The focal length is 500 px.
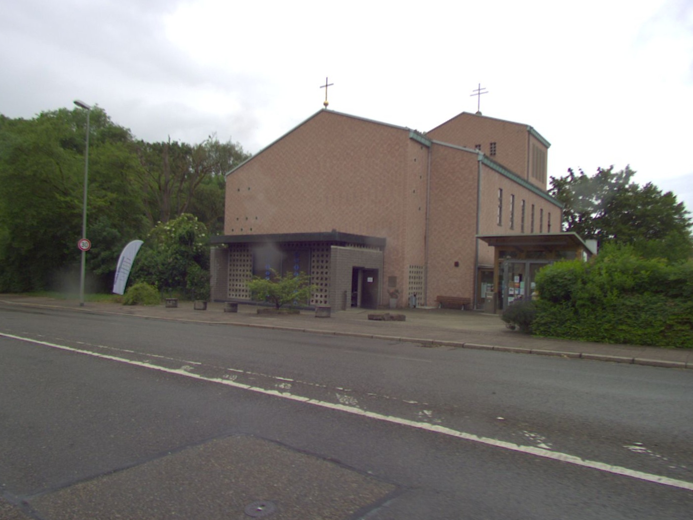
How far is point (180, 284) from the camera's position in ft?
105

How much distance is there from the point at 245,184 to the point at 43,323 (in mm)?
21554

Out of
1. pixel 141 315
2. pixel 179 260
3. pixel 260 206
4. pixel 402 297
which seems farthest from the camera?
pixel 260 206

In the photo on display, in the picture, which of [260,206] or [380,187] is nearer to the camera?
[380,187]

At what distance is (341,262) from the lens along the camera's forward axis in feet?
82.0

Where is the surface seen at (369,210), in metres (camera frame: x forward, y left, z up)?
(29.35, -1.28, 2.78)

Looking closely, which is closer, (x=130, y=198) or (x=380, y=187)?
(x=380, y=187)

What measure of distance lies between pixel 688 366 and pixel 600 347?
80.2 inches

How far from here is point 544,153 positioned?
53144mm

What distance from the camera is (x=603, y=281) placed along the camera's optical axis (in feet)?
43.3

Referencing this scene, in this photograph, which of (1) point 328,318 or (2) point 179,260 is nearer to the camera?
(1) point 328,318

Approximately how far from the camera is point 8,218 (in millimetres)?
31581

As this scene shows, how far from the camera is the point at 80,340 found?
10.5 m

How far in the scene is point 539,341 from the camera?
498 inches

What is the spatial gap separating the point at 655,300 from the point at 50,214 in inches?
1344

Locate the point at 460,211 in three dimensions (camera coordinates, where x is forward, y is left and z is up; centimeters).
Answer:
(2888, -642, 269)

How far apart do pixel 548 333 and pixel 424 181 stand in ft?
57.5

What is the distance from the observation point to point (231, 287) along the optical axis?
100ft

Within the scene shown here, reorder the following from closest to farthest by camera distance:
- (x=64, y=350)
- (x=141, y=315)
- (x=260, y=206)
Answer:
1. (x=64, y=350)
2. (x=141, y=315)
3. (x=260, y=206)

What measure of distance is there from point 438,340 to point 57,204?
30419 millimetres

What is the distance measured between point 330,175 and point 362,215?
11.7ft

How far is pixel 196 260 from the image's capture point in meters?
33.8

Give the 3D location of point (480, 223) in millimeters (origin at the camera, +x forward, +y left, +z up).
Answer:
(29116, -7629, 2019)
